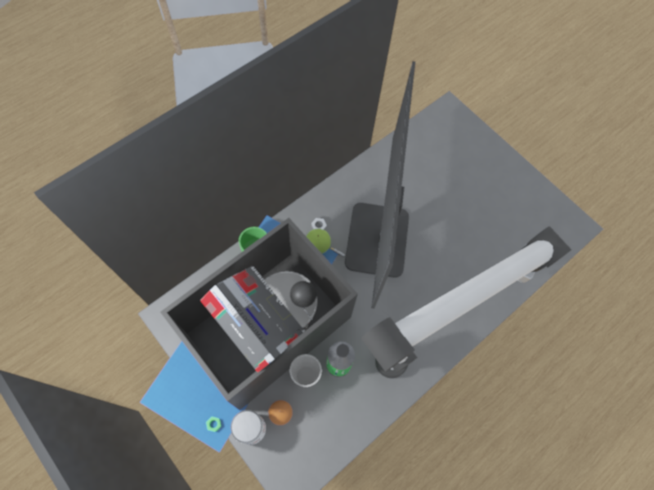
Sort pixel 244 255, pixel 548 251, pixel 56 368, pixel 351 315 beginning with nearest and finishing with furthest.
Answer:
pixel 548 251, pixel 244 255, pixel 351 315, pixel 56 368

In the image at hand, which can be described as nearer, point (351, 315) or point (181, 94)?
point (351, 315)

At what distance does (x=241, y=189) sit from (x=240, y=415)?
3.098 ft

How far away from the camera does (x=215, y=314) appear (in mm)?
1164

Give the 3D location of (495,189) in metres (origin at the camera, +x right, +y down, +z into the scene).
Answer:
(0.520, -0.170, 1.605)

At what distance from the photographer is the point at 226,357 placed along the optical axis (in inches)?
54.31

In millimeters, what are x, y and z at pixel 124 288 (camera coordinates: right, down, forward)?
(-910, 197, 2344)

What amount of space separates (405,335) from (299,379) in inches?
21.27

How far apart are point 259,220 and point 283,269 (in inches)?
31.98

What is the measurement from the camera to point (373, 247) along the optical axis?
59.37 inches

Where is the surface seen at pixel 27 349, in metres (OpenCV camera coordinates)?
(-1.280, 0.449, 2.227)

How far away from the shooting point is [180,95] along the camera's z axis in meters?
2.199

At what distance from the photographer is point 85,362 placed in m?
2.214

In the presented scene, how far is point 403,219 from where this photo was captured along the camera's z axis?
1.545 m

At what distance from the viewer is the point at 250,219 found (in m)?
2.185

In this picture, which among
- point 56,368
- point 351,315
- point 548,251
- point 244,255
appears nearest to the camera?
point 548,251

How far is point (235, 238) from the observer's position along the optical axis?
7.290ft

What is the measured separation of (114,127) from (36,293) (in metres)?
0.912

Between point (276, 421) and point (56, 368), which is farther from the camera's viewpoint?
point (56, 368)

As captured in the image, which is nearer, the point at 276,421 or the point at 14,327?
the point at 276,421

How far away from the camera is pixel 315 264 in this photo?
4.372 feet

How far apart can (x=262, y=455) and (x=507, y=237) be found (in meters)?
0.919

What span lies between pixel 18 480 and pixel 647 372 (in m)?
2.634
